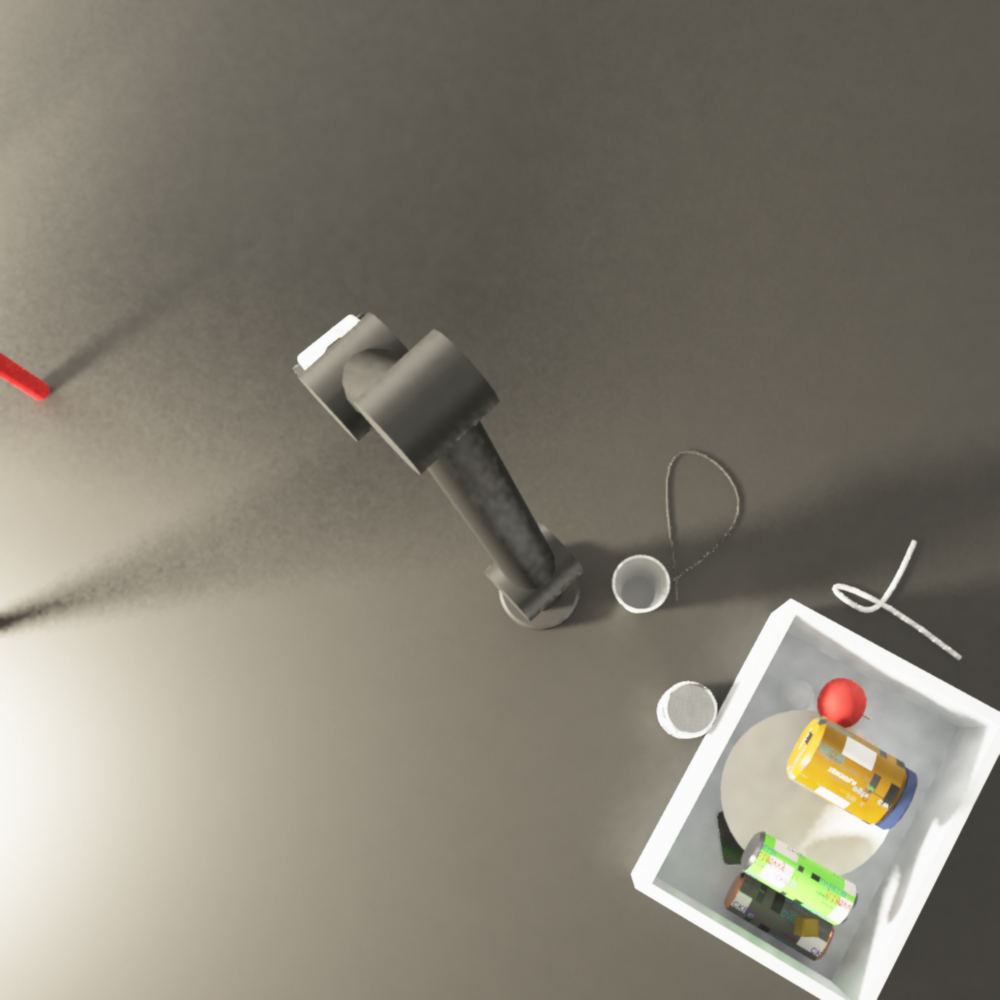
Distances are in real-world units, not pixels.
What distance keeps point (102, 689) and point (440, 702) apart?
1.587ft

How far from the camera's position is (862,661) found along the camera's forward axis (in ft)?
5.179

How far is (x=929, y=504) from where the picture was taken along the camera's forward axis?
5.605 ft

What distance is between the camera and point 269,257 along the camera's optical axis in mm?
1856

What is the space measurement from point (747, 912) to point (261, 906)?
64.8 centimetres

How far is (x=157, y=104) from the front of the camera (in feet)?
6.306

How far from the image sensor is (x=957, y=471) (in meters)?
1.715

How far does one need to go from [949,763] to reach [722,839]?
1.021 feet

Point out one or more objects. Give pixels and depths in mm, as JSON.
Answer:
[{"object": "can", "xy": [799, 878], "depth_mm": 1456}]

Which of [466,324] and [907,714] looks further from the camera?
[466,324]

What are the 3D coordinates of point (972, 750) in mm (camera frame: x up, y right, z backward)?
(-313, 590, -1533)

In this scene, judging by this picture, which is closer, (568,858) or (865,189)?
(568,858)

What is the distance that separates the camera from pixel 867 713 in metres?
1.655

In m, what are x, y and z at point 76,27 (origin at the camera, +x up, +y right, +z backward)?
(0.755, -0.677, -1.960)

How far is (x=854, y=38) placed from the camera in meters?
1.857

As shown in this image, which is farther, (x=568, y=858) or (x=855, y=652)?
(x=568, y=858)

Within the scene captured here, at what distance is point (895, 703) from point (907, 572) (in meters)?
0.181

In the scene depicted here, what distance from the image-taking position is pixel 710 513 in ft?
5.671
